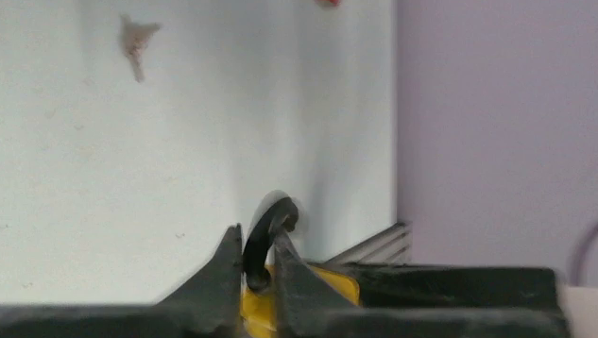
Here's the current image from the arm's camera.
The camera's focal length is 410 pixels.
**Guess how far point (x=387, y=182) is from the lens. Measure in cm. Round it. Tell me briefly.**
I'd estimate 74 centimetres.

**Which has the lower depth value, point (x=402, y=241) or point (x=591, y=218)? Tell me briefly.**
Point (x=591, y=218) is nearer the lens.

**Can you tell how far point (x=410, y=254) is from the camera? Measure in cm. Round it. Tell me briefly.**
Roughly 81 centimetres from the viewpoint.

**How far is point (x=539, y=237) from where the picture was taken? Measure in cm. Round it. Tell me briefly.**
The depth is 68 centimetres.

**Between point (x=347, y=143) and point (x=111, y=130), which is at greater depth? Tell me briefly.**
It's point (x=347, y=143).

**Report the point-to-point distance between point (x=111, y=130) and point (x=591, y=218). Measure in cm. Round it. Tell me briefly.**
About 68 centimetres.

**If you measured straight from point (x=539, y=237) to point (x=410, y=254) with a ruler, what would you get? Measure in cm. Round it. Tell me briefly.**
22 centimetres or so.

